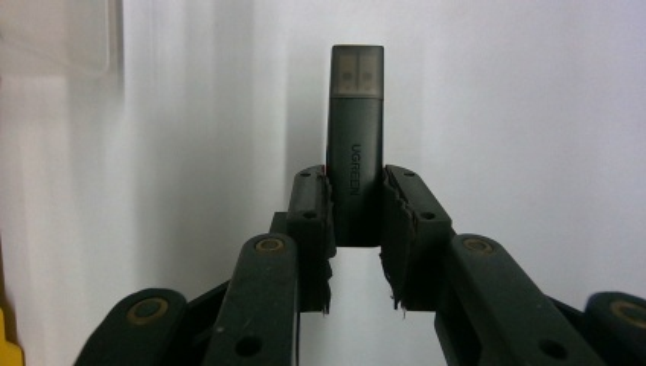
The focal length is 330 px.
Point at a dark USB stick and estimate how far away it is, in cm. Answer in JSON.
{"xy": [355, 122], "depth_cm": 8.6}
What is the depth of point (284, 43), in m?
0.159
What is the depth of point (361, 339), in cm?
16.8
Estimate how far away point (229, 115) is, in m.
0.162
